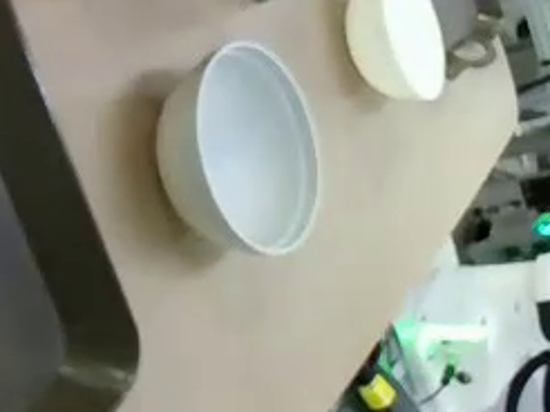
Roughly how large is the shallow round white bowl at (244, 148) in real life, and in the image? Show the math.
Real size ≈ 11.1 cm
Edge pixels: (236, 41), (236, 249)
Size in the image = 249 - 41 = 208 px
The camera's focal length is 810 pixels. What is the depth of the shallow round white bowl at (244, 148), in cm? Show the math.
Distance from the camera = focal length · real size / size in the image = 810 · 11.1 / 208 = 43.2 cm
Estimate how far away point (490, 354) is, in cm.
93.3
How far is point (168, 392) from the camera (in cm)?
39.4
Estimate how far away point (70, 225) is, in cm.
33.6
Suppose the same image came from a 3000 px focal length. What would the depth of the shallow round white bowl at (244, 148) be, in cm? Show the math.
Distance from the camera = focal length · real size / size in the image = 3000 · 11.1 / 208 = 160.1 cm
